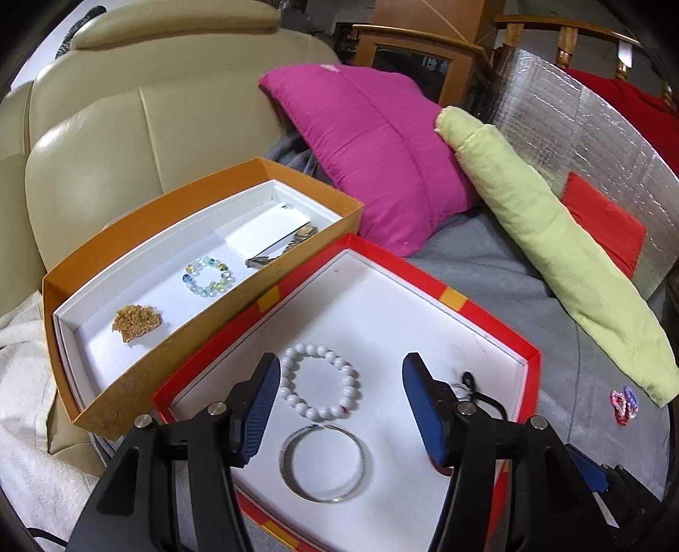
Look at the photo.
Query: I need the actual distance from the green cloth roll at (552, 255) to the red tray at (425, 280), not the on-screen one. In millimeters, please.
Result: 254 mm
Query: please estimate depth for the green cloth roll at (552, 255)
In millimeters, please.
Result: 308 mm
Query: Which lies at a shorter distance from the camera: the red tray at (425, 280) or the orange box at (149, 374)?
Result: the orange box
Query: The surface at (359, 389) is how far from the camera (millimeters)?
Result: 199 mm
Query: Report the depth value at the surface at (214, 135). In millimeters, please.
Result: 316 mm
